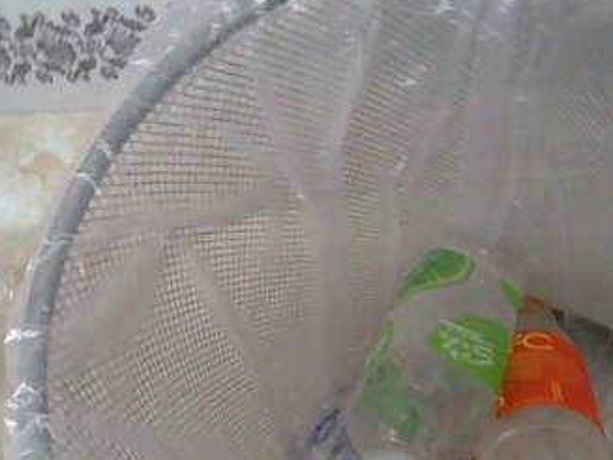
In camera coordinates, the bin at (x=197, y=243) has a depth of 273 millimetres.
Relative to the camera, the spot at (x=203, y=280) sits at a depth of 279 millimetres.
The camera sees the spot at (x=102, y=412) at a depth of 215 millimetres.
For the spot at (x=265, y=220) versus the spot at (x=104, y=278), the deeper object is the spot at (x=265, y=220).
